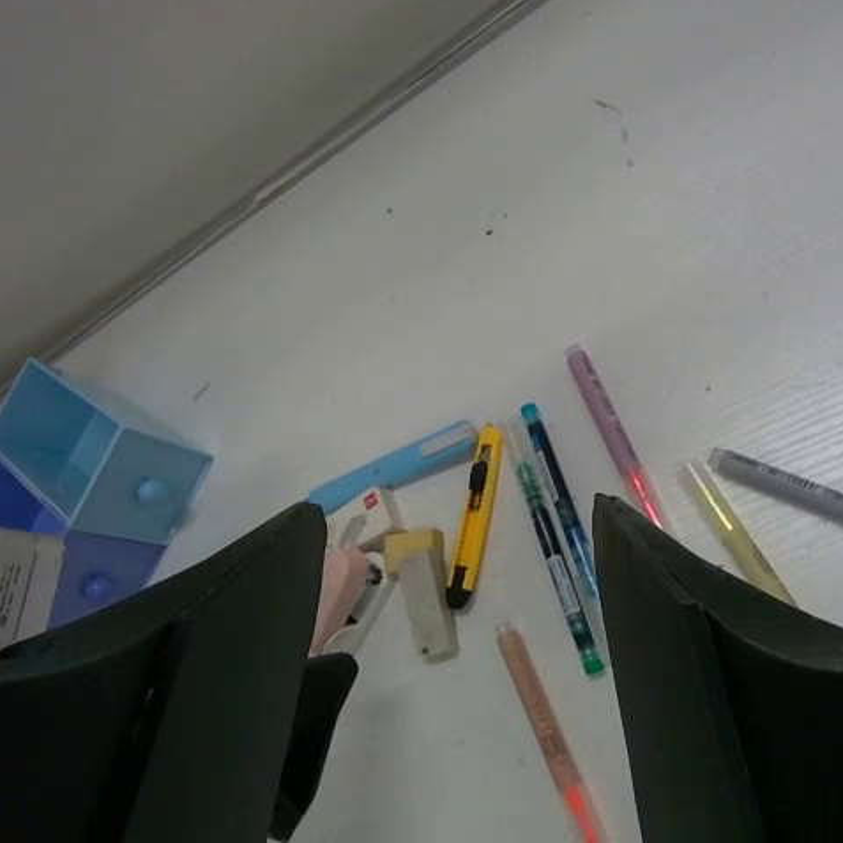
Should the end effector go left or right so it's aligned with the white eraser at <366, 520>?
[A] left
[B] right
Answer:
A
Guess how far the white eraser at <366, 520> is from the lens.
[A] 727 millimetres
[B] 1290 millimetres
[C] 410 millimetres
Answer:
C
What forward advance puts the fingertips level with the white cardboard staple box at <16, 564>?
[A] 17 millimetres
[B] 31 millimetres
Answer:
B
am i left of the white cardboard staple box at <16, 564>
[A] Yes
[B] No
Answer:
B
